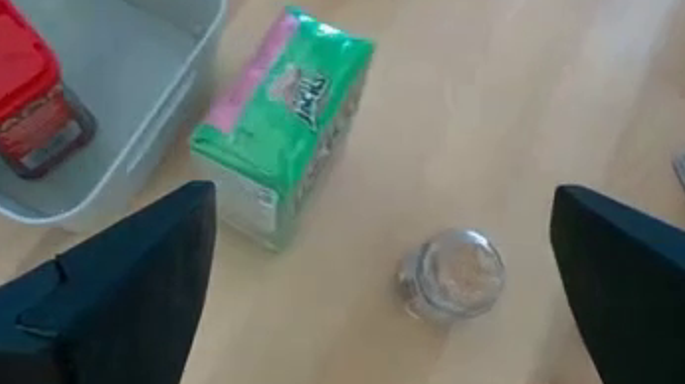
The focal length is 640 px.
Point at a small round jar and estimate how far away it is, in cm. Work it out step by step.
Pixel: (454, 272)
Edges: (437, 235), (465, 319)
Apparent size = √((465 - 437)² + (319 - 235)²) = 89 px
Real size ≈ 3.9 cm
Distance = focal length × real size / apparent size = 640 × 3.9 / 89 = 28.0 cm
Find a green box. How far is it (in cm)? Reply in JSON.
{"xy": [286, 123], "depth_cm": 22.8}
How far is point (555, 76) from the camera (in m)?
0.392
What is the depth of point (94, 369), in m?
0.065
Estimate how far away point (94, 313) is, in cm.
6.4
